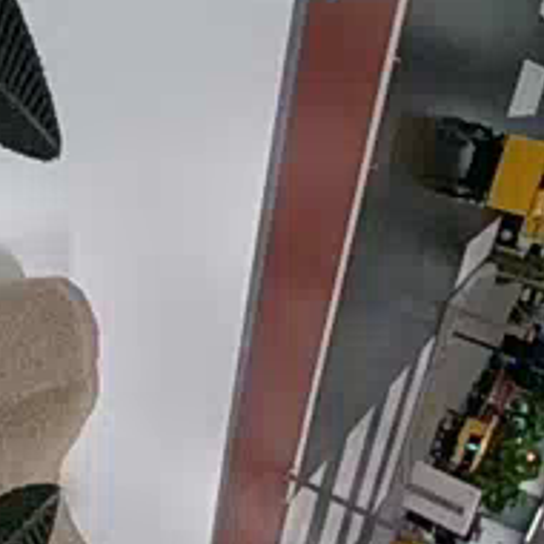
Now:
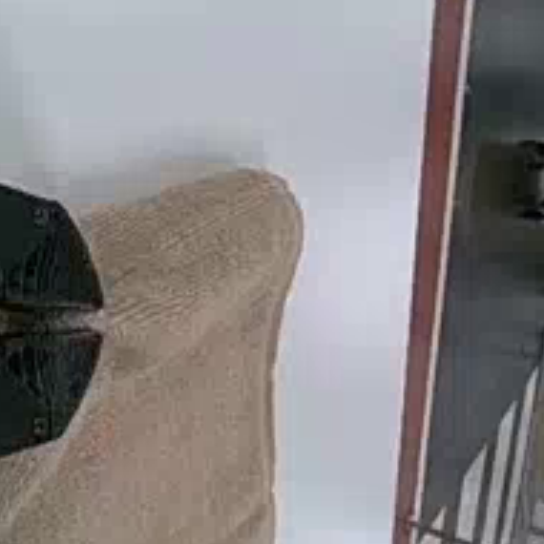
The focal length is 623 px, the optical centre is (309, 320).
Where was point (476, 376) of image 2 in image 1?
[372, 341]
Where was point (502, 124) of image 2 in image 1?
[429, 96]
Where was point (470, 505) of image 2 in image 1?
[352, 462]
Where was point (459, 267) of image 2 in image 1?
[367, 236]
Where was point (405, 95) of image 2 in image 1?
[249, 127]
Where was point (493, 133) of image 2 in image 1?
[420, 103]
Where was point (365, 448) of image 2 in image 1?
[182, 454]
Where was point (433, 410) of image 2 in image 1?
[325, 371]
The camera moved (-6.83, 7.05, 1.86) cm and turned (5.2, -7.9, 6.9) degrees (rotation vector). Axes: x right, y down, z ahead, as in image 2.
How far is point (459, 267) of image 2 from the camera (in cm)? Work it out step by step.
Same point in image 1: (367, 236)
Lens distortion: small
Without the rotation = (367, 236) rotated by (-5.2, 7.9, -6.9) degrees = (447, 280)
Shift in y = 280 - 267 = 13 px
Pixels from centre = 280 - 320 = -40 px
Depth = (focal length * move down - pixels from centre * move ahead) / shift = (623 * 7.05 - (-40) * 1.86) / 13 = (4392.15 - (-74.4)) / 13 = 4466.55 / 13 = 343.6 cm
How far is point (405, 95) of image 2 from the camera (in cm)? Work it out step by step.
Same point in image 1: (249, 127)
Lens distortion: small
Without the rotation = (249, 127) rotated by (-5.2, 7.9, -6.9) degrees = (317, 192)
Shift in y = 192 - 95 = 97 px
Pixels from centre = 192 - 320 = -128 px
Depth = (focal length * move down - pixels from centre * move ahead) / shift = (623 * 7.05 - (-128) * 1.86) / 97 = (4392.15 - (-238.08)) / 97 = 4630.23 / 97 = 47.7 cm
